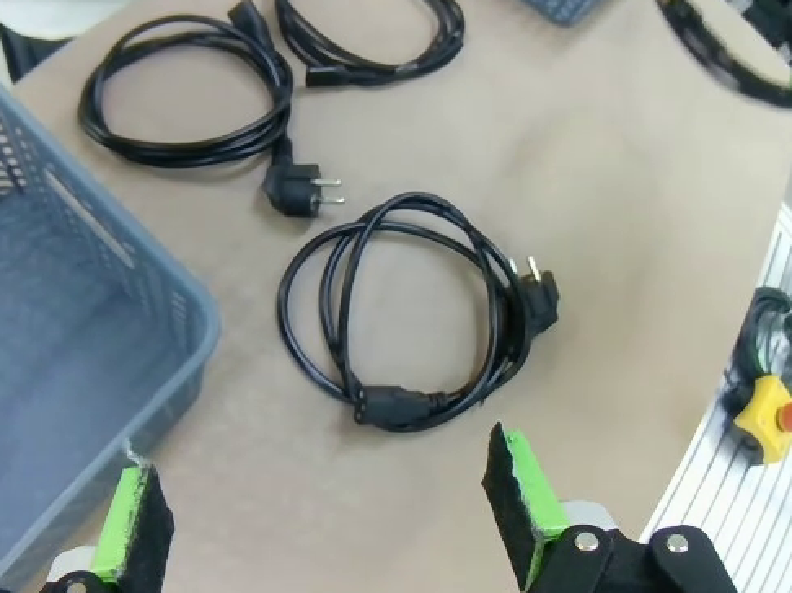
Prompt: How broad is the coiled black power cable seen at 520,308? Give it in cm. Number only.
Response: 15.6

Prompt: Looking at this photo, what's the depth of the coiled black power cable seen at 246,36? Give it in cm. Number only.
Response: 42.1

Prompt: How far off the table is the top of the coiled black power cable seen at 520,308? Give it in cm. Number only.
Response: 3.2

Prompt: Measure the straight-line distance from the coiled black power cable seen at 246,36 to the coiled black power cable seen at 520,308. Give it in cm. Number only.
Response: 29.0

